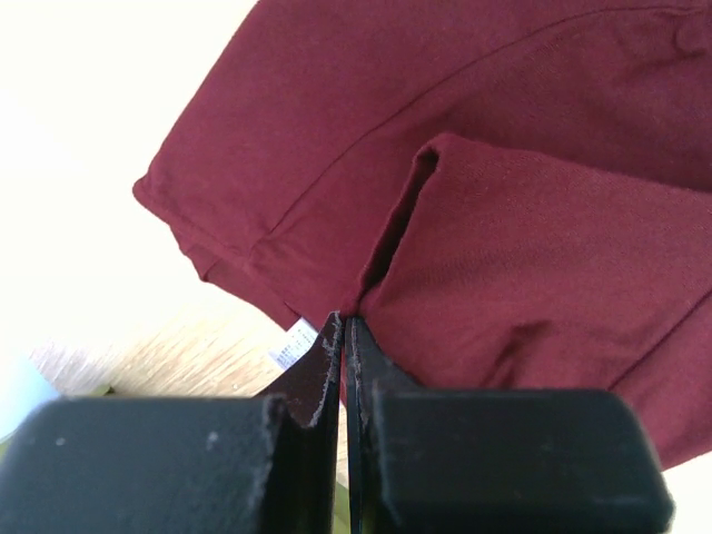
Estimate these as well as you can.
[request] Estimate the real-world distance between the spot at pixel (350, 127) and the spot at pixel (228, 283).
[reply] 135 mm
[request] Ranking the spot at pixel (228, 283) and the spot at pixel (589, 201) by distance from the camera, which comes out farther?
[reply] The spot at pixel (228, 283)
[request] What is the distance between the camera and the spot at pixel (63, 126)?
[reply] 285 mm
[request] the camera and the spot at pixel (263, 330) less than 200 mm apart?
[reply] No
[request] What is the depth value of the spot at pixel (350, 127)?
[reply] 192 mm
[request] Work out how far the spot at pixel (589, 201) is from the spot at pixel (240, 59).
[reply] 162 mm
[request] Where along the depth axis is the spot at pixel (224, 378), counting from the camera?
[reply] 337 mm
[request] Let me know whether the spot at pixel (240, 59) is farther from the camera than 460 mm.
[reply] No
